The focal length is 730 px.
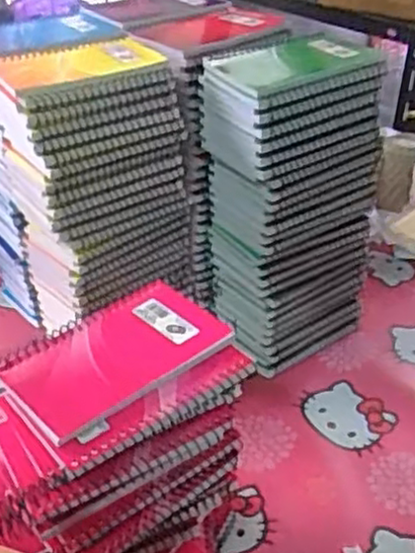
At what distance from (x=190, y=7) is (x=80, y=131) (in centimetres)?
24.0

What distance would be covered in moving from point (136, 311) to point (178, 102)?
227 mm

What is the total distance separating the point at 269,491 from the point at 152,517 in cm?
16.7

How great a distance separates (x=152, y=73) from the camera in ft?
1.97

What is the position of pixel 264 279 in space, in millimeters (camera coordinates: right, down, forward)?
(52, 3, 666)

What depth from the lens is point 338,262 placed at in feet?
2.33

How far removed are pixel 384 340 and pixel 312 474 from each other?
20.1 cm

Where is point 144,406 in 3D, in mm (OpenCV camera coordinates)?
(-37, 76, 426)

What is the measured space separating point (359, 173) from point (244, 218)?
0.11m

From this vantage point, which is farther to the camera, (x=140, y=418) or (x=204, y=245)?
(x=204, y=245)

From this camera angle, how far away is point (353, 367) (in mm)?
717

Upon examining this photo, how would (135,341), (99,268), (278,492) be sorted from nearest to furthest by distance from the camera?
(135,341)
(278,492)
(99,268)

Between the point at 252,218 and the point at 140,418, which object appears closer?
the point at 140,418

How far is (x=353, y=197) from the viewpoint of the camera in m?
0.68

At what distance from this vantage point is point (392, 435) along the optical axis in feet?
2.11

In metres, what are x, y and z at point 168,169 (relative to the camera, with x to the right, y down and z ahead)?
(-0.034, -0.094, 0.660)

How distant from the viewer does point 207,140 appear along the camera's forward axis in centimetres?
65.5

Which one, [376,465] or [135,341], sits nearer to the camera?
[135,341]

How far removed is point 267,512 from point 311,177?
0.917 ft

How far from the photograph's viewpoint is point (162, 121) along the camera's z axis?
632 mm

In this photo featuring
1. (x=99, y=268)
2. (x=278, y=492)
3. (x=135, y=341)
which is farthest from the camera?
(x=99, y=268)

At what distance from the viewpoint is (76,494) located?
1.335 feet

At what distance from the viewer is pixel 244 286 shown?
2.228ft
